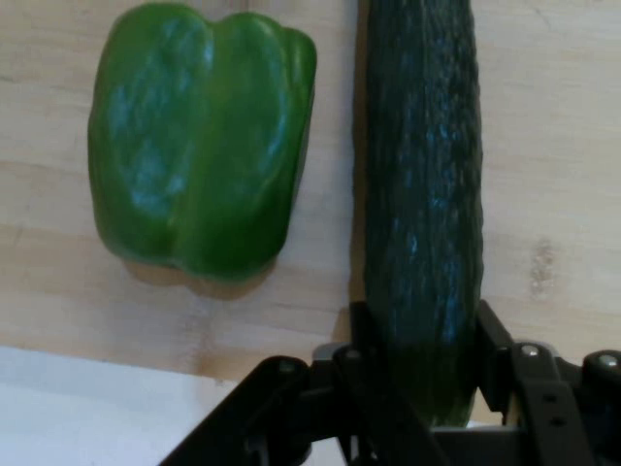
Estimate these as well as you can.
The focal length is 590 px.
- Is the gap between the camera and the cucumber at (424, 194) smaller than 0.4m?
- Yes.
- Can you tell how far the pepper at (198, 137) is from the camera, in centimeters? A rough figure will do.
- The pepper at (198, 137) sits about 16cm away.
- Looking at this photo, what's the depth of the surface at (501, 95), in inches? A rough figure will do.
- Approximately 9in.
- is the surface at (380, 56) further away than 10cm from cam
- Yes.
